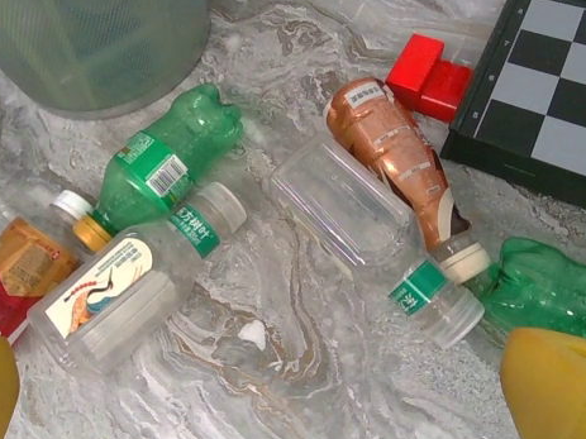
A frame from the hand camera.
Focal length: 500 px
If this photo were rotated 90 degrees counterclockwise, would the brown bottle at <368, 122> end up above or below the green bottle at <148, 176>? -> above
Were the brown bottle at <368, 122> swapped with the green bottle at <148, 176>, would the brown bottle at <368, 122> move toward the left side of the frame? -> yes
